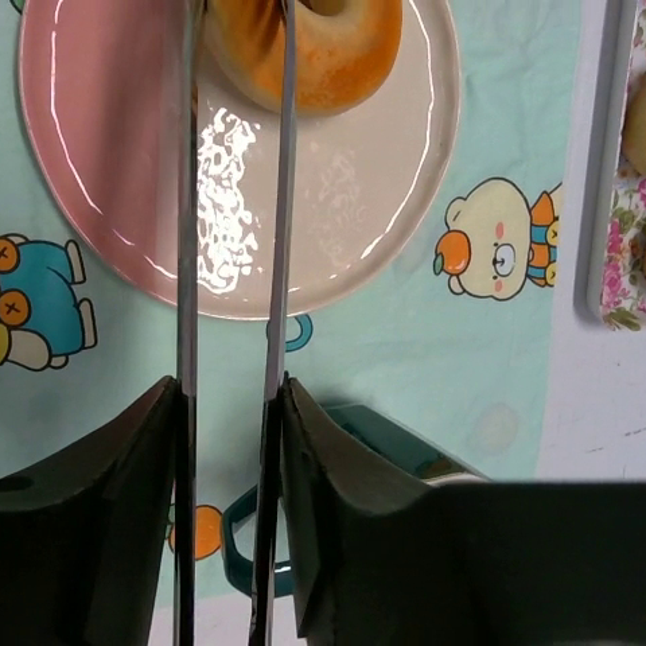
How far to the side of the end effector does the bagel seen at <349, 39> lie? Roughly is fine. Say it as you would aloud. Five centimetres right.
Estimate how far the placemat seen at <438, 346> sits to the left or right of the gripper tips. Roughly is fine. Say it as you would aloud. Twelve centimetres right.
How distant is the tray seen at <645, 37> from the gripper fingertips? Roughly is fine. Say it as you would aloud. Thirty-four centimetres.
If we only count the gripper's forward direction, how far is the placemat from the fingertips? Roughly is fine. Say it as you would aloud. Eleven centimetres.
